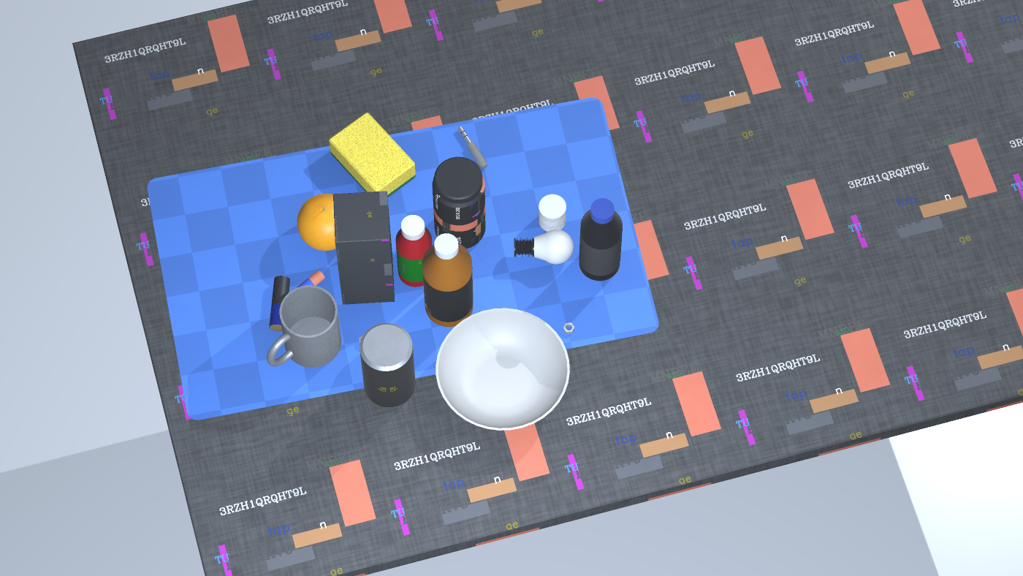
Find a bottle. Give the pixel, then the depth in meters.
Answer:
(448, 281), 3.718 meters

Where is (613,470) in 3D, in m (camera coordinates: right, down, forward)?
(0.129, 0.230, 3.745)

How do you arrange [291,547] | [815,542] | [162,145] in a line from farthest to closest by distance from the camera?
[815,542] > [162,145] > [291,547]

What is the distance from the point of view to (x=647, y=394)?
379.0 cm

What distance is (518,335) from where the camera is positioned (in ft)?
12.498

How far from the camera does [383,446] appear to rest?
3759mm

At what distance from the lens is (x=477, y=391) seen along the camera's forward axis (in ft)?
12.427

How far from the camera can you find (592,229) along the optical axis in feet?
12.318

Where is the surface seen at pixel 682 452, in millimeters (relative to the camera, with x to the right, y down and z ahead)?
(216, 208, 3756)

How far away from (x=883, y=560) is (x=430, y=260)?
1205mm

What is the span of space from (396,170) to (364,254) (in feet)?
0.675

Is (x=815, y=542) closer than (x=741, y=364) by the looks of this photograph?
No

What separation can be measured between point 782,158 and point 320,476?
75.3 cm

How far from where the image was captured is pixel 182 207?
390.8cm

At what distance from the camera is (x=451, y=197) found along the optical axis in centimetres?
375.3

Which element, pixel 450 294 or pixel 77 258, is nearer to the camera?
pixel 450 294

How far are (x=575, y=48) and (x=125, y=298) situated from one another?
1112 mm

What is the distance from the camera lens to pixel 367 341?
12.101ft
